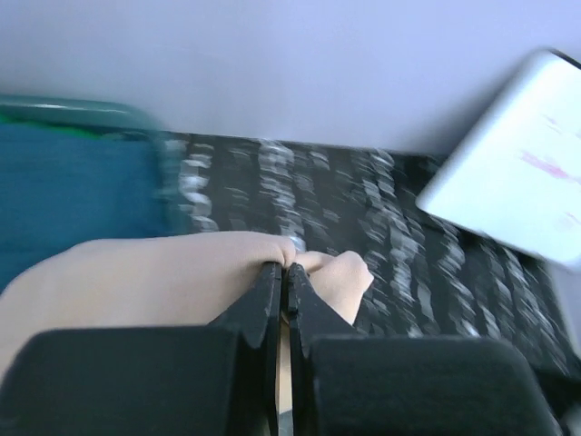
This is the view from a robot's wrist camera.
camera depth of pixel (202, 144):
54.3 cm
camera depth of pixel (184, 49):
37.8 cm
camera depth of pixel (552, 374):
65.6 cm
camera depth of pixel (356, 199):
61.9 cm
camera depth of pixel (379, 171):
65.9 cm
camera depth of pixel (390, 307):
57.9 cm
